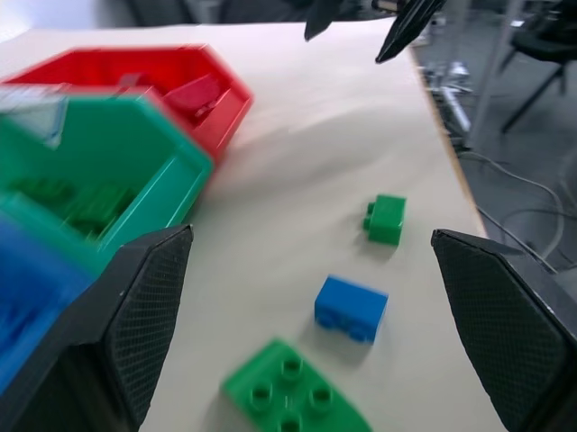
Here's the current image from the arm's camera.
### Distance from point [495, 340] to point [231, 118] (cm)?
Around 27.6 centimeters

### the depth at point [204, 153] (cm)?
Around 25.3 centimeters

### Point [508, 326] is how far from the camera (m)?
Around 0.068 meters

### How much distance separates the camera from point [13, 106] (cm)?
Around 24.2 centimeters

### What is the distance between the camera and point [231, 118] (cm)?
Around 30.7 centimeters

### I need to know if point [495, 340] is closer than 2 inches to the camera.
No

